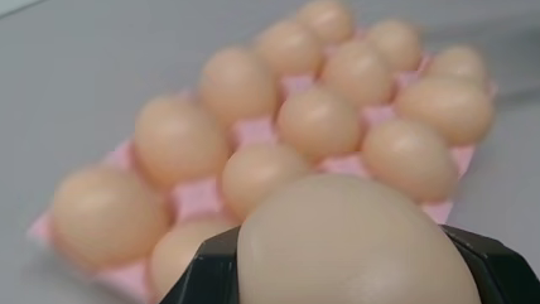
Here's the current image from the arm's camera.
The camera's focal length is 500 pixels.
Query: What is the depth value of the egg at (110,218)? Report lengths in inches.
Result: 6.6 inches
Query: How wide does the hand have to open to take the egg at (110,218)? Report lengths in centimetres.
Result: 3.7 centimetres
